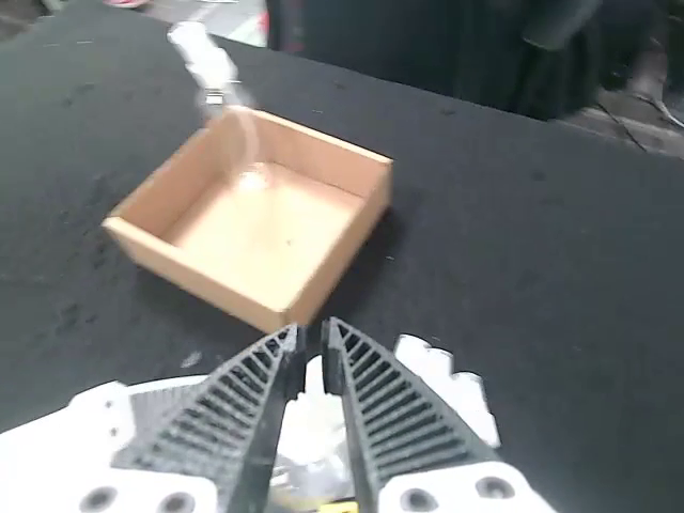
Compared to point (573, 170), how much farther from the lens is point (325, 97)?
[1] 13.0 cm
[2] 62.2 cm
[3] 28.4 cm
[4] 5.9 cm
[4] 5.9 cm
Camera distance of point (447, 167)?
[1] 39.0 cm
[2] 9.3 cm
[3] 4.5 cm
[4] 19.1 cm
[1] 39.0 cm
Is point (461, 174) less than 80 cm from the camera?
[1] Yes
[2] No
[1] Yes
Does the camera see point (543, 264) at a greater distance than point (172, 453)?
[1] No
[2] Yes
[2] Yes
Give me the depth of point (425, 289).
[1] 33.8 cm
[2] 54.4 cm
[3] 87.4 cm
[1] 33.8 cm
